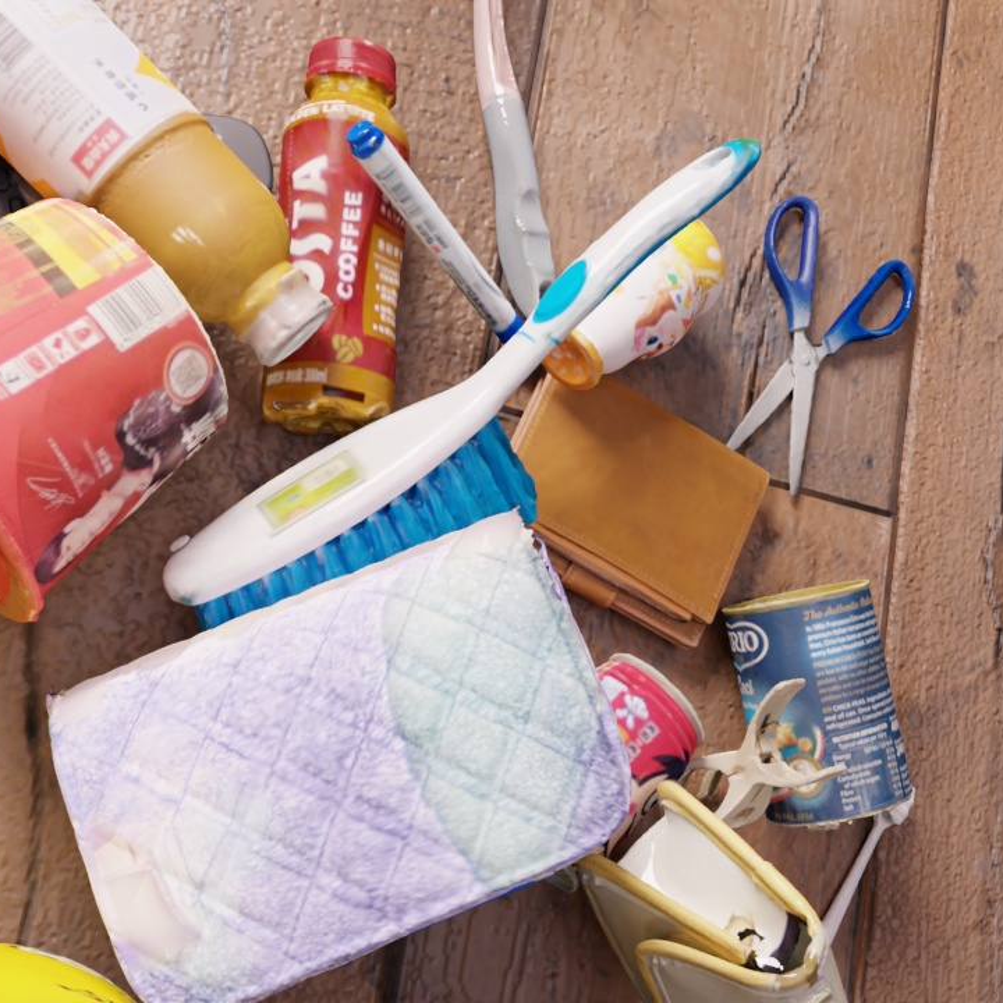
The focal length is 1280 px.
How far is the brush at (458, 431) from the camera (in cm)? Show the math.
Opposite edges: (168, 596), (759, 156)
True size across the line of sight ~ 31.5 cm
Apparent size = sqrt((759 - 168)**2 + (596 - 156)**2) = 737 px
Depth = focal length * true size / apparent size = 1280 * 31.5 / 737 = 54.7 cm
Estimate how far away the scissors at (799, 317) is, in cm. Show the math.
Opposite edges: (914, 279), (787, 484)
True size across the line of sight ~ 13.3 cm
Apparent size = sqrt((914 - 787)**2 + (484 - 279)**2) = 241 px
Depth = focal length * true size / apparent size = 1280 * 13.3 / 241 = 70.6 cm
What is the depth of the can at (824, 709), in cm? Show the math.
Opposite edges: (792, 591), (843, 823)
True size across the line of sight ~ 11.9 cm
Apparent size = sqrt((843 - 792)**2 + (823 - 591)**2) = 238 px
Depth = focal length * true size / apparent size = 1280 * 11.9 / 238 = 64.0 cm
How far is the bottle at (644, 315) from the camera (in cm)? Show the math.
Opposite edges: (713, 234), (564, 384)
True size across the line of sight ~ 10.3 cm
Apparent size = sqrt((713 - 564)**2 + (384 - 234)**2) = 211 px
Depth = focal length * true size / apparent size = 1280 * 10.3 / 211 = 62.5 cm
